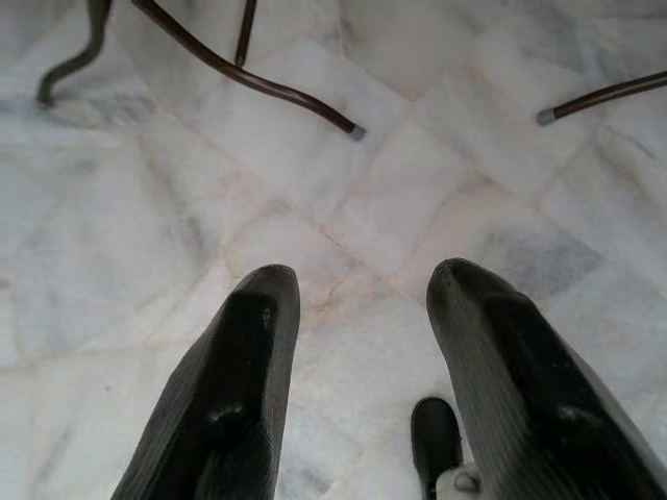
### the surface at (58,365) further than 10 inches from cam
Yes

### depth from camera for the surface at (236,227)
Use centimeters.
75.5 centimeters

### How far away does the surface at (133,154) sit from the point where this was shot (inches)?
32.3 inches

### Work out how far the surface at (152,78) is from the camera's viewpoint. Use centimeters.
85.4 centimeters

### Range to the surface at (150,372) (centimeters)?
70.3 centimeters

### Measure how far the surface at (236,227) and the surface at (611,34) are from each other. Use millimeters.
814 millimeters

